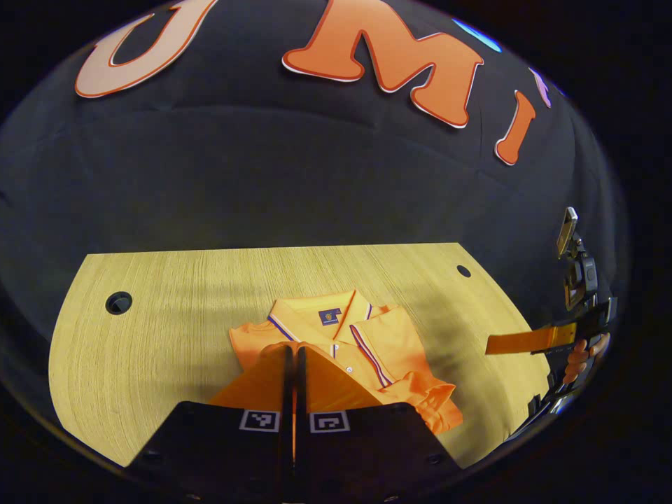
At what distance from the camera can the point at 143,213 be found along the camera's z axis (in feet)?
0.993

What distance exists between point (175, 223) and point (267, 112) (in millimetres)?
292

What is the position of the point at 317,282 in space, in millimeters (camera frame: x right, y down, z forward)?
(-36, 69, 440)

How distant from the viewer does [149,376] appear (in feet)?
0.584

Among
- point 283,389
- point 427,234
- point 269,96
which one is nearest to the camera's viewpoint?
point 283,389

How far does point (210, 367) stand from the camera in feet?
0.770

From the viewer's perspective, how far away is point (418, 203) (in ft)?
1.694

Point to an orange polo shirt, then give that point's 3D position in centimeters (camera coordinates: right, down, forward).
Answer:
(386, 344), at (9.1, 17.2, 34.2)

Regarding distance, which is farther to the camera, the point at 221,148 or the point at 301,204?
the point at 301,204

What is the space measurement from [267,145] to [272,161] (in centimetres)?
3.3

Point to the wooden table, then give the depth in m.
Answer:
(162, 350), 0.221 m

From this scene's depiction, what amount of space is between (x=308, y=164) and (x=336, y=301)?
0.281 meters

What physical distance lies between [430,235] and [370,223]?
0.835ft

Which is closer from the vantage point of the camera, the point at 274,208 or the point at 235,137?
the point at 235,137

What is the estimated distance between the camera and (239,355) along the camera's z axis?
0.260 m

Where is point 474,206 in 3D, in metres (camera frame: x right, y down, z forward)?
(0.439, -0.157, 0.592)

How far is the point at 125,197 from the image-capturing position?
261mm

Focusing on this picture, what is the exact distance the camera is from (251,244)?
460 millimetres

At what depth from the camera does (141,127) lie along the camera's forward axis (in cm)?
19.2
